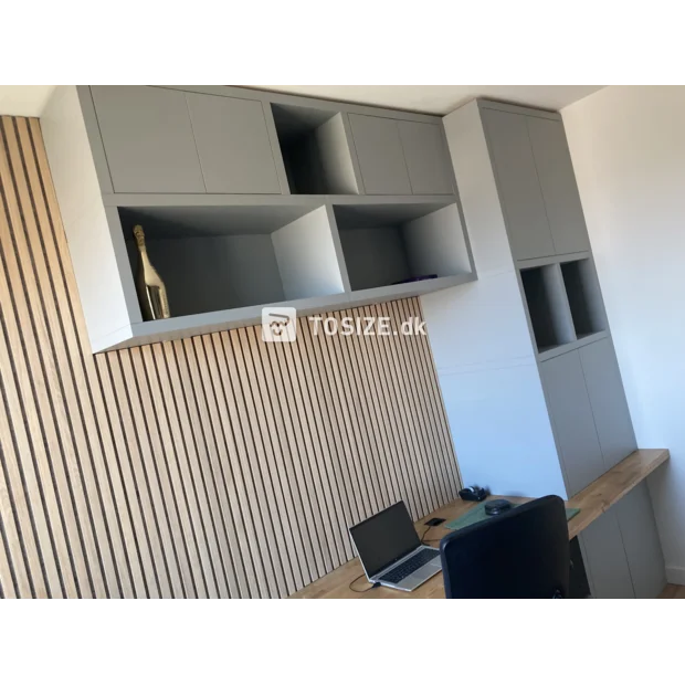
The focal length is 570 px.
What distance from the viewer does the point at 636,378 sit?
3.38 m

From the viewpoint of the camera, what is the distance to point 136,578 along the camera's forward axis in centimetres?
204

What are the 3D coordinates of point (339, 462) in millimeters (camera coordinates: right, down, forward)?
(-13, 576, 2719)

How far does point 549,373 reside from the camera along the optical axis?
293 cm

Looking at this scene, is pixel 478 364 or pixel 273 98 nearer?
pixel 273 98

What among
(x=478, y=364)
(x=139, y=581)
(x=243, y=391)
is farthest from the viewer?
(x=478, y=364)

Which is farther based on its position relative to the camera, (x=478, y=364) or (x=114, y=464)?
(x=478, y=364)

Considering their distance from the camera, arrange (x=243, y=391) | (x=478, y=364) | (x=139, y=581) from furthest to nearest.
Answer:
(x=478, y=364) > (x=243, y=391) > (x=139, y=581)

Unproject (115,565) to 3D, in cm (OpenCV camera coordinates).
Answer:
(-80, 79, 200)

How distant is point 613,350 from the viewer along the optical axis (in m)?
3.44

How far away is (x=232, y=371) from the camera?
2426 mm

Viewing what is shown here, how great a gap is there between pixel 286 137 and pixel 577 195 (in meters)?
1.85

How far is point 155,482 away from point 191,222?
1001 millimetres

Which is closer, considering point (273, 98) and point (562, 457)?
point (273, 98)

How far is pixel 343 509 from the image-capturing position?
2.68 m

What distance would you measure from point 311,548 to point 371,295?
1.16 metres

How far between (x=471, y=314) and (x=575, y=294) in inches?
36.2

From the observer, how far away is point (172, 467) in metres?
2.19

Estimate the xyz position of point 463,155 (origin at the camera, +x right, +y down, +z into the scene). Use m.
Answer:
(0.65, -1.00, 3.02)

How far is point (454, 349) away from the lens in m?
3.21

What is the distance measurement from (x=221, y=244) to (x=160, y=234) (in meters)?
0.32

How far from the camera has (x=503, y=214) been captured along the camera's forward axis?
9.50 feet

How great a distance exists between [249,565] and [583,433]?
188 cm
